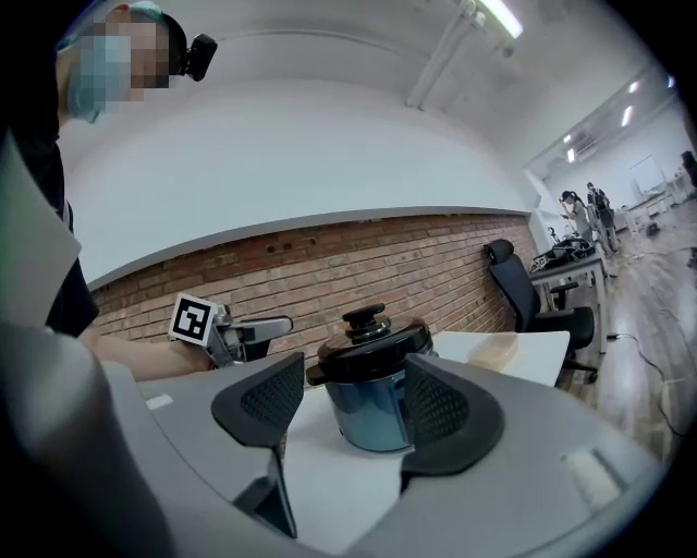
Seen from the camera, the cooker at 376,407 lies at a depth of 8.3 in.
Checking pixel 339,274 against pixel 459,304, the farther from the camera turns out to be pixel 459,304.
Pixel 257,396 is at a depth of 2.1 in.
The camera is separated from pixel 285,423 by 2.7 in.
